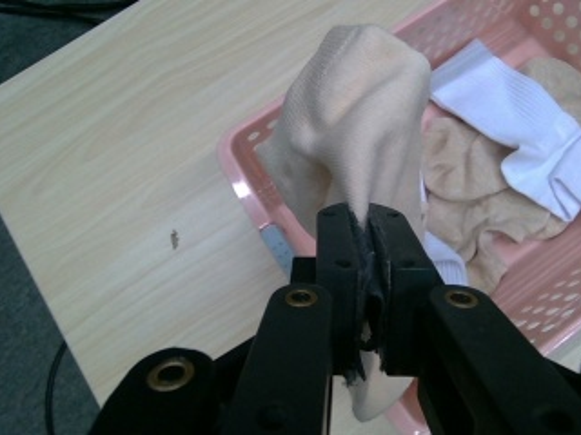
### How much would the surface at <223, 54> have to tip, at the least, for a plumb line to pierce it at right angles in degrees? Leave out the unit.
0

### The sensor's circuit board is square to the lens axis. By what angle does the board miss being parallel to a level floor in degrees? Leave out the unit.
15

